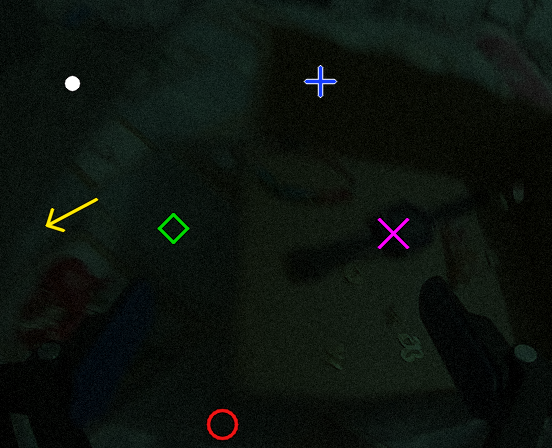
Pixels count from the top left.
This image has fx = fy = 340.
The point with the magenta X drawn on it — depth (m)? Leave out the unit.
0.236

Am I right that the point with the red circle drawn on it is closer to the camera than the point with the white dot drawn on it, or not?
Yes.

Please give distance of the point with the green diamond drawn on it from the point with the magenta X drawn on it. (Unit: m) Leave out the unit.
0.155

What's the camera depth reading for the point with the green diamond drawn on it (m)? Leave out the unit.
0.224

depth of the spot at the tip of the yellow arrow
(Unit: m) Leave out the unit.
0.202

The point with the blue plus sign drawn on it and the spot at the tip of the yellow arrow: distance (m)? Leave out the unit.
0.225

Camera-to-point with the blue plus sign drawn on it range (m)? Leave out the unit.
0.231

